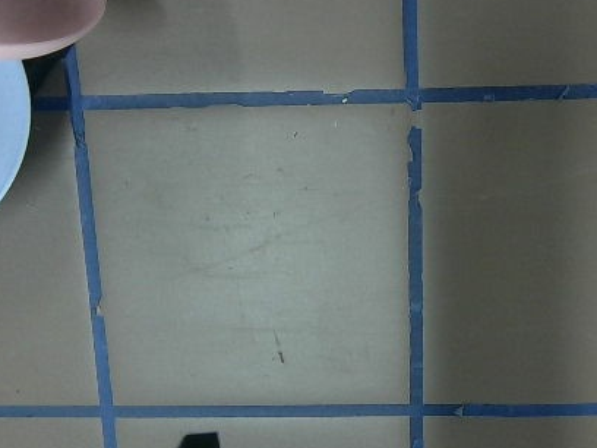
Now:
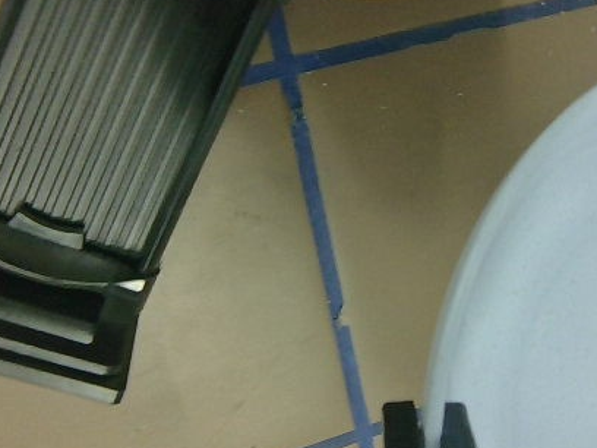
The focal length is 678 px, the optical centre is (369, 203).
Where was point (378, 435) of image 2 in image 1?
[118, 417]
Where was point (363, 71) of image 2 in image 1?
[134, 119]
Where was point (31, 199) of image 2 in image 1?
out of view
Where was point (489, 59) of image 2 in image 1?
[240, 130]
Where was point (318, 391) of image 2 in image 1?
[72, 363]
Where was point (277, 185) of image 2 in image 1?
[58, 191]
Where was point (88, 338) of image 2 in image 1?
out of view
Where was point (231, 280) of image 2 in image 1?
[16, 254]
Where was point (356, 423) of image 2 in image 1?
[101, 401]
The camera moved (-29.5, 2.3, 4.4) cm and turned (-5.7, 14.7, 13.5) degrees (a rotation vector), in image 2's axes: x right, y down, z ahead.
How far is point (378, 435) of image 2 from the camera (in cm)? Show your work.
Same point in image 1: (118, 417)
Lens distortion: small
Without the rotation = (118, 417) rotated by (5.7, -14.7, -13.5) degrees = (-33, 446)
Disparity in x = -33 − 378 = -411 px
Pixels from centre = -33 − 369 = -402 px
Depth = (focal length × move right − pixels from centre × move ahead) / disparity = (678 × (-29.5) − (-402) × 4.4) / (-411) = (-20001 − (-1768.8)) / (-411) = -18232.2 / (-411) = 44.4 cm
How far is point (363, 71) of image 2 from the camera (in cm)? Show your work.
Same point in image 1: (134, 119)
Lens distortion: small
Without the rotation = (134, 119) rotated by (5.7, -14.7, -13.5) degrees = (-114, 122)
Disparity in x = -114 − 363 = -477 px
Pixels from centre = -114 − 369 = -483 px
Depth = (focal length × move right − pixels from centre × move ahead) / disparity = (678 × (-29.5) − (-483) × 4.4) / (-477) = (-20001 − (-2125.2)) / (-477) = -17875.8 / (-477) = 37.5 cm
